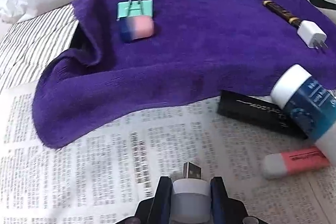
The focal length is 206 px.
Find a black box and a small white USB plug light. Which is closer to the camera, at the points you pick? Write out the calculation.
Black box: pixel (256, 112), depth ≈ 15.3 cm
Small white USB plug light: pixel (189, 201), depth ≈ 10.3 cm
Comparison: 10.3 < 15.3
Answer: small white USB plug light
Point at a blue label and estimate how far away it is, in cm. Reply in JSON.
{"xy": [317, 112], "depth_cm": 11.9}
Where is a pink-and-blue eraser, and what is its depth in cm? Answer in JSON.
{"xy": [137, 29], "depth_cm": 18.3}
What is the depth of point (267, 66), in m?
0.14
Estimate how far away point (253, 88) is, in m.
0.16
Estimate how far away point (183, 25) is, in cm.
21.6
